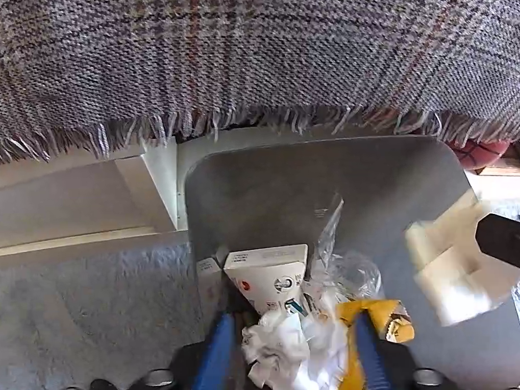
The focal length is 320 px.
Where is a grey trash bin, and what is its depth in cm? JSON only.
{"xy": [254, 186], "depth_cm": 18.0}
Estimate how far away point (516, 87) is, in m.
0.173
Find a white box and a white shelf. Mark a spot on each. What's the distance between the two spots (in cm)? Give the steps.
White box: at (269, 278), depth ≈ 26.0 cm
White shelf: at (39, 206), depth ≈ 25.8 cm
Difference across the image ≈ 26.8 cm
Depth difference = 26.0 - 25.8 = 0.2 cm
Distance = √(difference across the image² + depth difference²) = √(26.8² + 0.2²) = 26.8 cm
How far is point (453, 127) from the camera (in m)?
0.217
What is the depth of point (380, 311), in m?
0.255
